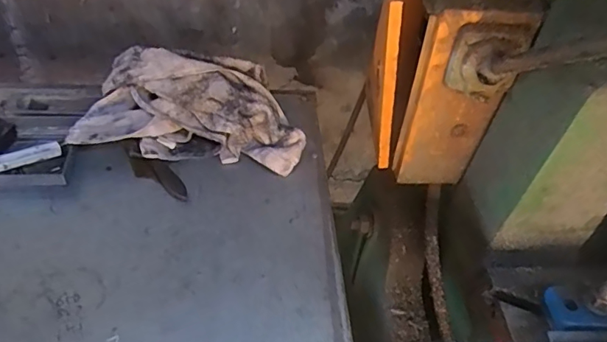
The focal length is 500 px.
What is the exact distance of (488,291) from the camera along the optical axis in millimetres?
615

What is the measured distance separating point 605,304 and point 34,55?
148.6 centimetres

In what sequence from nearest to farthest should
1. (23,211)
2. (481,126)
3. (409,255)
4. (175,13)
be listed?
(23,211)
(481,126)
(409,255)
(175,13)

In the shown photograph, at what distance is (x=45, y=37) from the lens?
139.2 cm

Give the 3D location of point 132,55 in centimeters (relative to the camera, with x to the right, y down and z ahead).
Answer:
(-22.3, -15.1, 65.1)

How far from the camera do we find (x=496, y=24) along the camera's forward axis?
0.560m

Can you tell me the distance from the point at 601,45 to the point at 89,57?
1.360 metres

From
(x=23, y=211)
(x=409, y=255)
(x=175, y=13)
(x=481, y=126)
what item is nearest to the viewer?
(x=23, y=211)

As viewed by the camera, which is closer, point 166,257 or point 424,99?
point 166,257

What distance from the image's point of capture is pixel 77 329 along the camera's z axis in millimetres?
502

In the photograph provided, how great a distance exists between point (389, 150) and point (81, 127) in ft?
1.351

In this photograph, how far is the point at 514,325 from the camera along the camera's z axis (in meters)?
0.573

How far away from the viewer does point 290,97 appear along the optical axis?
2.528 ft

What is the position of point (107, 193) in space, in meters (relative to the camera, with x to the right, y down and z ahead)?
(-0.245, 0.028, 0.623)

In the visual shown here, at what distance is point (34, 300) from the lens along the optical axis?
52.1cm

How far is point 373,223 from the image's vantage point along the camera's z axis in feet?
3.153

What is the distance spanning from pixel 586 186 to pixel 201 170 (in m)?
0.465

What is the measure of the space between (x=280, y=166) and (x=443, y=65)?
0.787 ft

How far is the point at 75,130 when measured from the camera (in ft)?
2.066

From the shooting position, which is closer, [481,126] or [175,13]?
[481,126]

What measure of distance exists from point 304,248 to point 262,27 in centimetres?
94.9

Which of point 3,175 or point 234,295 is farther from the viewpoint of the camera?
point 3,175

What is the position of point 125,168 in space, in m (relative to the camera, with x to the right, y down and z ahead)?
(-0.232, -0.003, 0.649)
